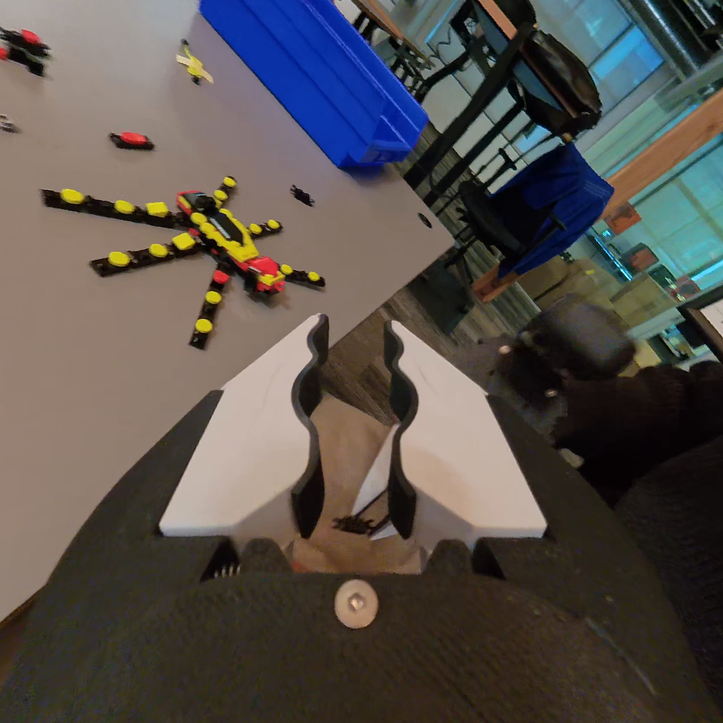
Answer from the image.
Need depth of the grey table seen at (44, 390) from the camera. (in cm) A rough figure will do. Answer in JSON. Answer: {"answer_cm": 15}
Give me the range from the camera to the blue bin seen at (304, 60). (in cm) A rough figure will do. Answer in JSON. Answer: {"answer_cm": 44}
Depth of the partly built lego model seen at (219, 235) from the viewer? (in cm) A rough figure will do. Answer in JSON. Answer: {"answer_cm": 23}
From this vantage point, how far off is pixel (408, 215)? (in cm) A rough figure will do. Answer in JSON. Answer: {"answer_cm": 58}
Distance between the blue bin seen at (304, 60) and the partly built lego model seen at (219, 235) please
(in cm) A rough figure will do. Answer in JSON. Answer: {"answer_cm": 35}
